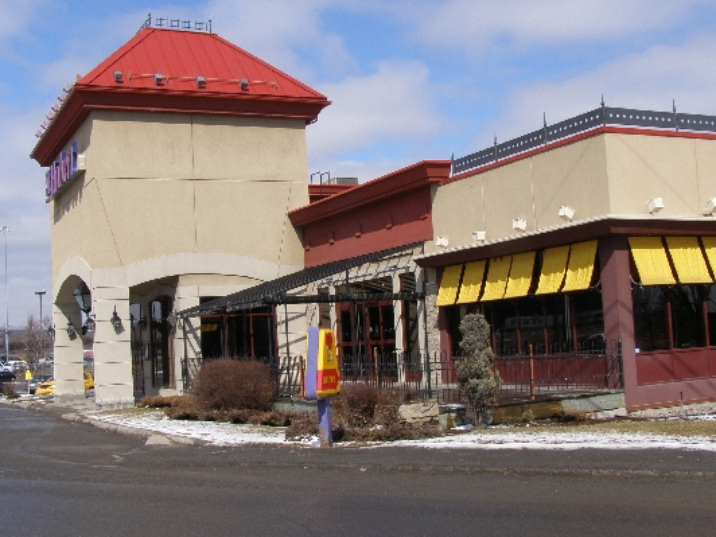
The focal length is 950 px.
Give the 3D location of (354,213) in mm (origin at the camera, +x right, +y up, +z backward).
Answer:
(-100, 1622, -27961)

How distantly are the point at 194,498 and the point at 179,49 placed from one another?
76.4ft

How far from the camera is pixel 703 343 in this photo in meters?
20.0

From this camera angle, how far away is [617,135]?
1859cm

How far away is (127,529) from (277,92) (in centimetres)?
2343

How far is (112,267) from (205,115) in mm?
5637

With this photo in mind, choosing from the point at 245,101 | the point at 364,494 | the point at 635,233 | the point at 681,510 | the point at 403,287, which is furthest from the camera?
the point at 245,101

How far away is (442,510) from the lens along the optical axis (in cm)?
960

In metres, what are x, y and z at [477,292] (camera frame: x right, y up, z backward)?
(2.78, -0.56, -22.29)

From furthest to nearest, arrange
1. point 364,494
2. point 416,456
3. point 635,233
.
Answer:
point 635,233 > point 416,456 > point 364,494

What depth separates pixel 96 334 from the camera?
2861 cm

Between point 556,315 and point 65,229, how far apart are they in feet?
64.1

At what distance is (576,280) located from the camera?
752 inches

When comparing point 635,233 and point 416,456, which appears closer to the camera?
point 416,456

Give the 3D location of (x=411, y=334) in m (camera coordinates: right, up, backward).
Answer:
(1.42, -1.76, -25.46)

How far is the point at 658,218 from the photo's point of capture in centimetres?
1864

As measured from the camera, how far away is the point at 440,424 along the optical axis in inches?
663

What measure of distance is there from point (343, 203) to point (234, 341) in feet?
21.1

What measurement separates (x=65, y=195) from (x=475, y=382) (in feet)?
69.9

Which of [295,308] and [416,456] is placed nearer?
[416,456]

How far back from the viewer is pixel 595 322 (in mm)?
19319

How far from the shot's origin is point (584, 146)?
18.9 metres
